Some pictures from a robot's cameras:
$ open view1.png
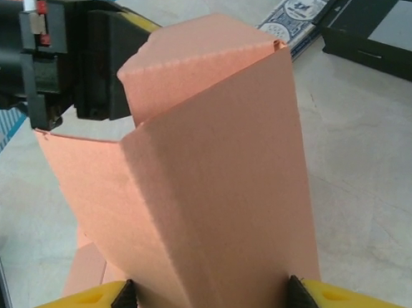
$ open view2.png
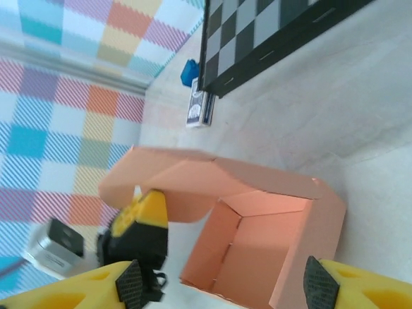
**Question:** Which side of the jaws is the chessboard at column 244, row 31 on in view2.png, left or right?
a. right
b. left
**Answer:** a

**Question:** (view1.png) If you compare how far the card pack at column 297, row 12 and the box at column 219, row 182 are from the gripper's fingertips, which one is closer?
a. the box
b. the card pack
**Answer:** a

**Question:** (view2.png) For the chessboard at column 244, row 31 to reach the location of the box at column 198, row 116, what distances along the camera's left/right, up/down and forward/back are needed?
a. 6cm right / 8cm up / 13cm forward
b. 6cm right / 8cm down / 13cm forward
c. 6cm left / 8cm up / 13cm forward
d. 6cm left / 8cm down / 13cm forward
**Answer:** d

